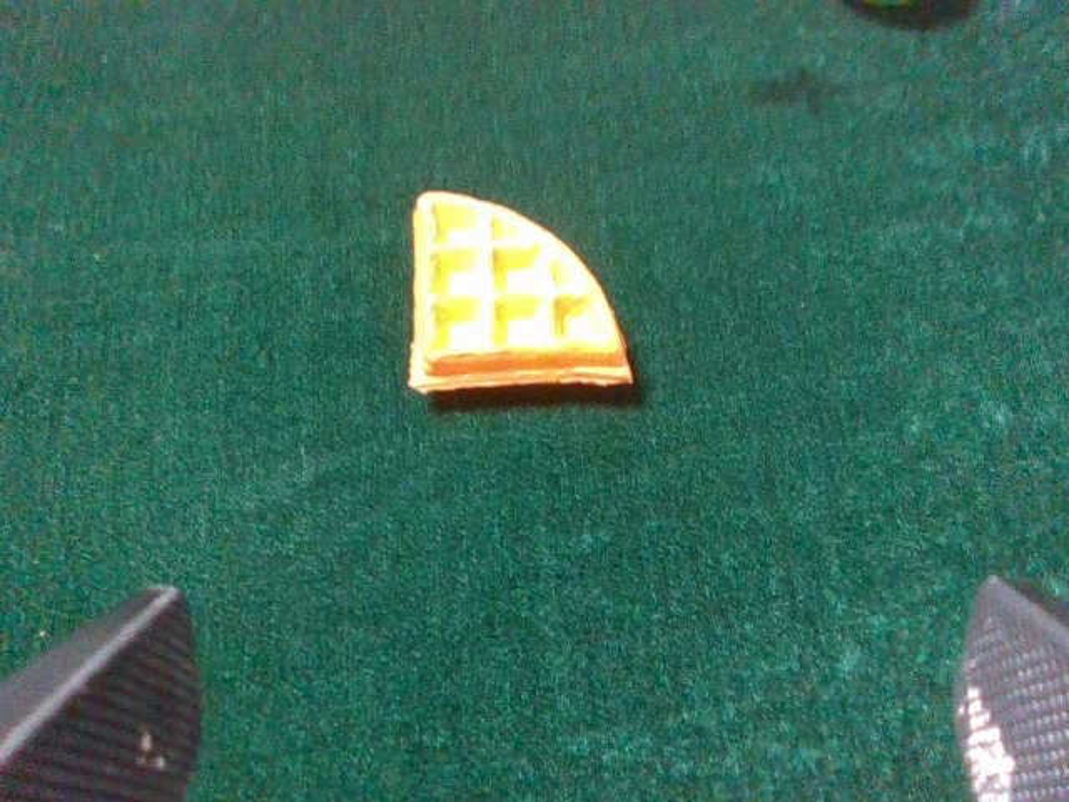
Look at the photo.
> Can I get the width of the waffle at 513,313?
Somewhere near 7.3 centimetres.
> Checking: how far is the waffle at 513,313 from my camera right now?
That's 39.2 centimetres.
